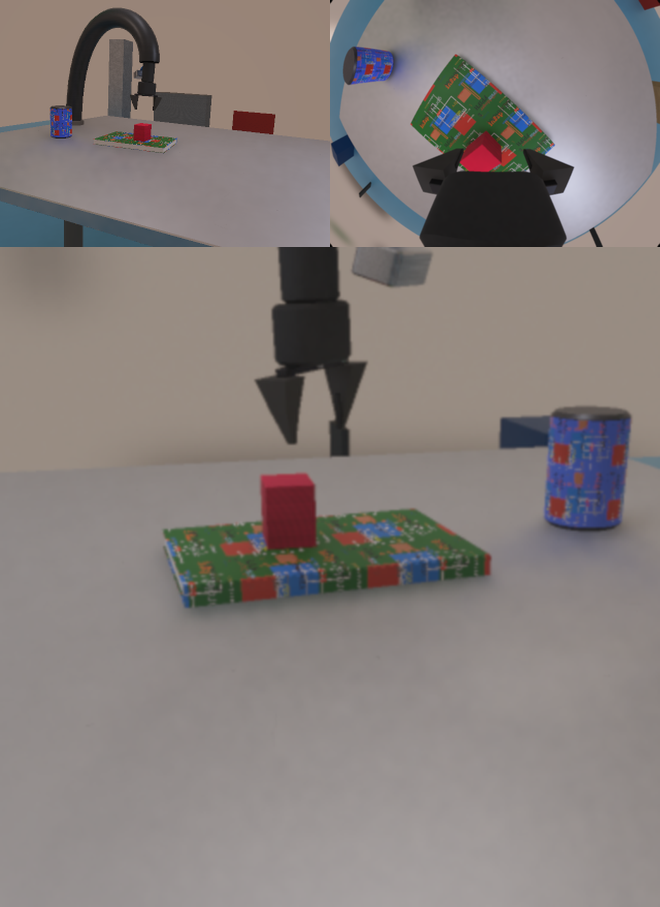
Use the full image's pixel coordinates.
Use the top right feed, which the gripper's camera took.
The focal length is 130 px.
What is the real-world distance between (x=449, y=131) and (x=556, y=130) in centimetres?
20.8

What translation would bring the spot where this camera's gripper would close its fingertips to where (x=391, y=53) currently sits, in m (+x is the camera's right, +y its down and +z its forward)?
(-0.240, -0.192, 0.069)

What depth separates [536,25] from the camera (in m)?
0.17

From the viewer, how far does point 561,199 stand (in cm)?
29.9

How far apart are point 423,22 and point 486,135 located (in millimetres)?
268

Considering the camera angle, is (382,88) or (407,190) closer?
(382,88)

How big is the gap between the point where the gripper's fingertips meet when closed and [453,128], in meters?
0.13

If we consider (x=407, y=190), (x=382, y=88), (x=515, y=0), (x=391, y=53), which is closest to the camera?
(x=515, y=0)

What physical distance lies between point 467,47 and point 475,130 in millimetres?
152

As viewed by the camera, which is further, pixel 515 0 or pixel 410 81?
pixel 410 81

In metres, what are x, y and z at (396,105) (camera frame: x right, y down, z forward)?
(-0.231, -0.042, 0.232)

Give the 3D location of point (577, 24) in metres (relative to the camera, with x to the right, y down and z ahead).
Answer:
(0.169, -0.204, 0.162)

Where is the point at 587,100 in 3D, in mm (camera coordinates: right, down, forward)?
(191, -47, 211)

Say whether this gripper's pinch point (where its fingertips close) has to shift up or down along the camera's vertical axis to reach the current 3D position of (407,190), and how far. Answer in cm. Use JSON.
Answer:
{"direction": "down", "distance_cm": 20.7}

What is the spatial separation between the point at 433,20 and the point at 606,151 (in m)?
0.52

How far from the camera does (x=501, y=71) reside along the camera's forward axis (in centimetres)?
20.6

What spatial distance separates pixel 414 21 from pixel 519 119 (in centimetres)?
31.0

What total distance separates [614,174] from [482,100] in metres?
0.48

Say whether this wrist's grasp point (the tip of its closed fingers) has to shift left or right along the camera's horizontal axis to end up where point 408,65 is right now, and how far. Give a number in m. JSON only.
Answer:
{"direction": "left", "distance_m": 0.182}

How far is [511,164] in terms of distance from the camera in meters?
0.24

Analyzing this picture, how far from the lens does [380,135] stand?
0.26 m

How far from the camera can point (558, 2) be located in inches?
5.91

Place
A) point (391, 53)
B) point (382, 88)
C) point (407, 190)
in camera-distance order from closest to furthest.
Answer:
1. point (391, 53)
2. point (382, 88)
3. point (407, 190)

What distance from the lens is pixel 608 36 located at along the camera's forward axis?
0.16m

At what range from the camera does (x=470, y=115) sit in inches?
8.44

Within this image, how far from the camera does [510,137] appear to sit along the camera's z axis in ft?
0.73

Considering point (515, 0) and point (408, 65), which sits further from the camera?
point (408, 65)
